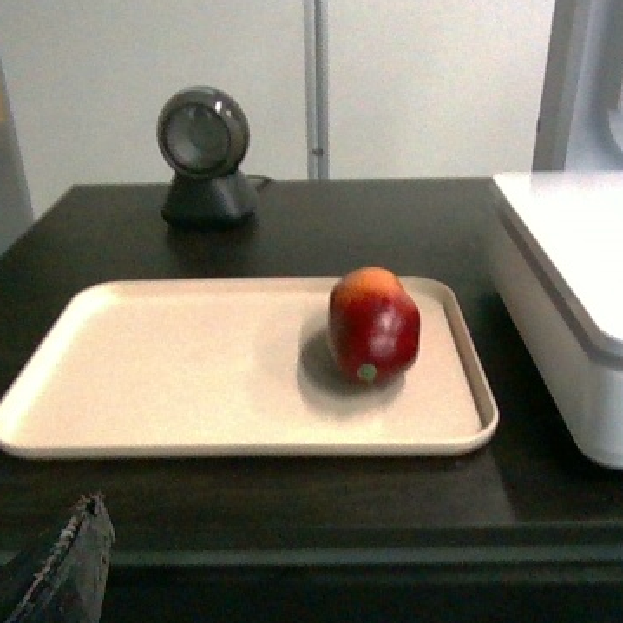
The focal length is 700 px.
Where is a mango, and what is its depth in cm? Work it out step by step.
Location: (373, 325)
Opposite edges: (328, 326), (420, 326)
Size in pixels = 420 - 328 = 92 px
Actual size ≈ 5.8 cm
Distance from the camera = focal length * actual size / size in pixels = 700 * 5.8 / 92 = 44.1 cm
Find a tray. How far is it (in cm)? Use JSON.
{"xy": [170, 370], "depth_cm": 48.0}
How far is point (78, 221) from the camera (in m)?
0.737
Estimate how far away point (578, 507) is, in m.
0.360
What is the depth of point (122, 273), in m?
0.628
